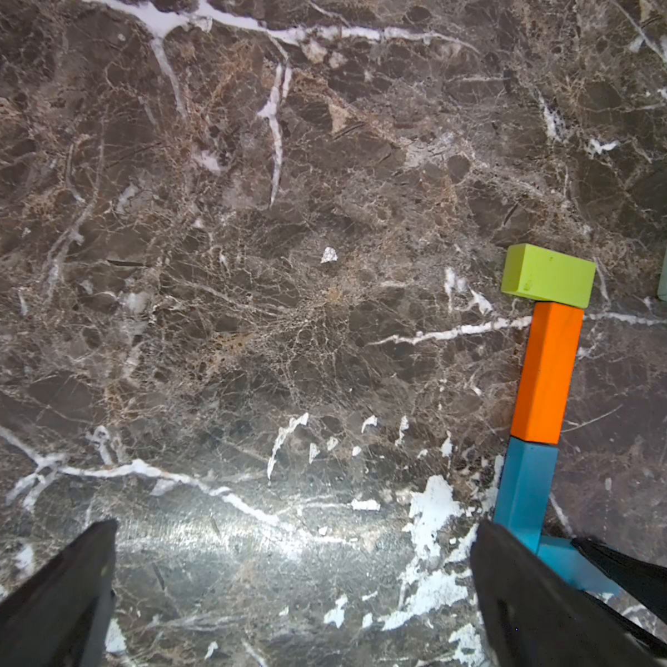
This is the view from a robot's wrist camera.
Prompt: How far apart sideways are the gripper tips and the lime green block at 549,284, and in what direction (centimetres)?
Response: right 16.9 centimetres

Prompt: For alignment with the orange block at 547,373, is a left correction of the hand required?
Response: no

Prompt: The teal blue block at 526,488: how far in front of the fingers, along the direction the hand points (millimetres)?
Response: about 121 millimetres

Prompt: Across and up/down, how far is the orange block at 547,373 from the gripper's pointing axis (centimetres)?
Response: right 17.1 centimetres, down 4.9 centimetres

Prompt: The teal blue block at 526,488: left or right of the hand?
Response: right

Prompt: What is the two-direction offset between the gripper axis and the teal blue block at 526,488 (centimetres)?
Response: right 15.9 centimetres, down 11.7 centimetres

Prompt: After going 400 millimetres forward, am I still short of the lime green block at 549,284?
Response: no

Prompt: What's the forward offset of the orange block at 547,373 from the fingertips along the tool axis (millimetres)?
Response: about 152 millimetres

